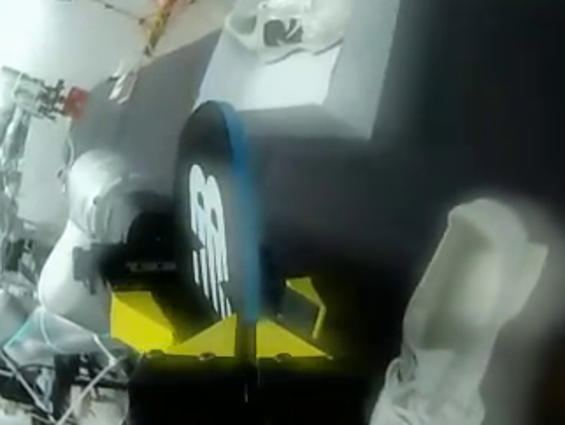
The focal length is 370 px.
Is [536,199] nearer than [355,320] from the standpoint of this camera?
Yes

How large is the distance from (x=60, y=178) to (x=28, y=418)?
3.46 meters

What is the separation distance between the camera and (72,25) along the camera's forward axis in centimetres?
346.5

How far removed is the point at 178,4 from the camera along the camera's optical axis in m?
4.23

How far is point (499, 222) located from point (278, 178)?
15.90 inches

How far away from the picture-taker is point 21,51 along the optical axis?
10.458 feet

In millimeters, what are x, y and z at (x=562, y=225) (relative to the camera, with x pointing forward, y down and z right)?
(275, 19, 264)

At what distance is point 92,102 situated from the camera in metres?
2.65

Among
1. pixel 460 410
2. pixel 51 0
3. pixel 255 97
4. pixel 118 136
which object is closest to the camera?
pixel 460 410

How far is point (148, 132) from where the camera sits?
3.962ft

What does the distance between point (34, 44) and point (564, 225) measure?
4719 millimetres

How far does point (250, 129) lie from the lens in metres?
0.65

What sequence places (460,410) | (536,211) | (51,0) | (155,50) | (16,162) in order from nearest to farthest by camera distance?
(460,410) → (536,211) → (16,162) → (51,0) → (155,50)

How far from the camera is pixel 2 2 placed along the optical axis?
9.417 feet

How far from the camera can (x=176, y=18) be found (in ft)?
13.49

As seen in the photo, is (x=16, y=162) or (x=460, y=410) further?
(x=16, y=162)

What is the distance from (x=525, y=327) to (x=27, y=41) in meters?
4.75

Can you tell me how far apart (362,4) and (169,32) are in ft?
14.72

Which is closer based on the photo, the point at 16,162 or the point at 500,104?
the point at 500,104

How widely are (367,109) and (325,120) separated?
0.196 feet

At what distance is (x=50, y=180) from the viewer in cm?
360.2

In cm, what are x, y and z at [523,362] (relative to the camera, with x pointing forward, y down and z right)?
(27.1, 14.3, 22.6)

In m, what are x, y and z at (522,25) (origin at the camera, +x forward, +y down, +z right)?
(0.329, -0.210, 0.290)
